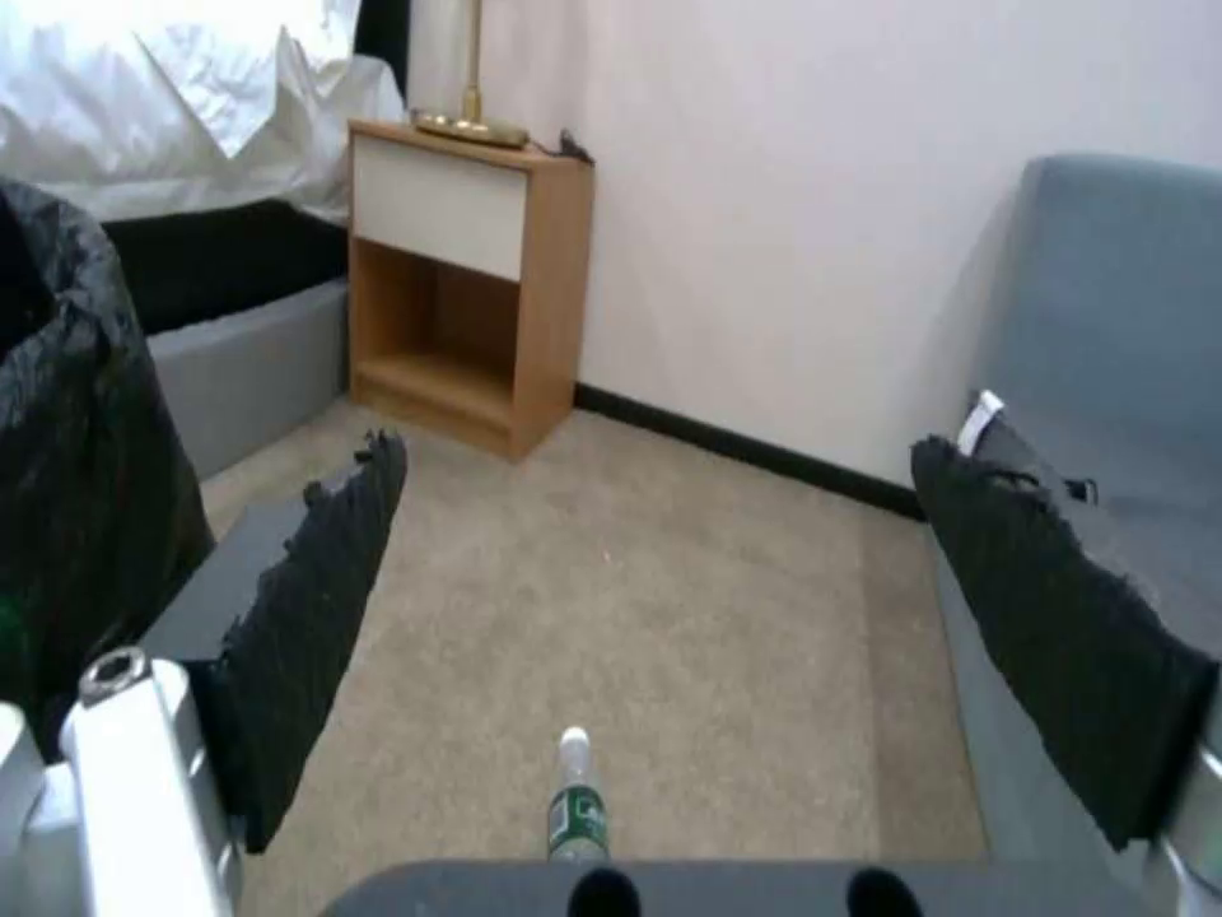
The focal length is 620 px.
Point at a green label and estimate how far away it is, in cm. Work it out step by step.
Pixel: (574, 817)
Endpoints: (549, 820), (605, 820)
Size in the image = 605 - 549 = 56 px
Physical size ~ 5.2 cm
Depth = focal length * physical size / size in the image = 620 * 5.2 / 56 = 57.6 cm
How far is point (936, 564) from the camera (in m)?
1.15
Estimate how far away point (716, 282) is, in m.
1.36
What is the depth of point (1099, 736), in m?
0.08
